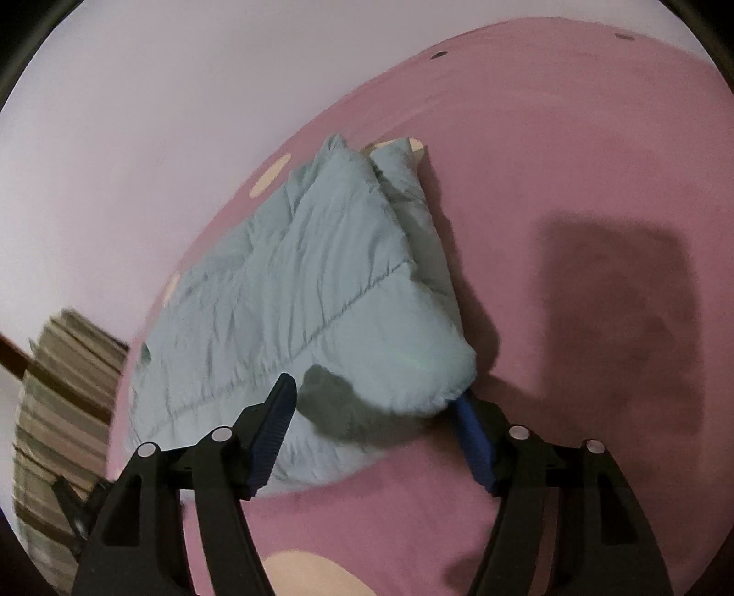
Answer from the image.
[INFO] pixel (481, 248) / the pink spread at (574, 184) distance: 7.1 cm
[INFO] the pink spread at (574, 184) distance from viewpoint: 11.4 cm
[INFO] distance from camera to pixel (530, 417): 8.4 cm
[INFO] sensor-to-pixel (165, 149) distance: 46.3 cm
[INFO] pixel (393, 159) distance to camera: 17.7 cm
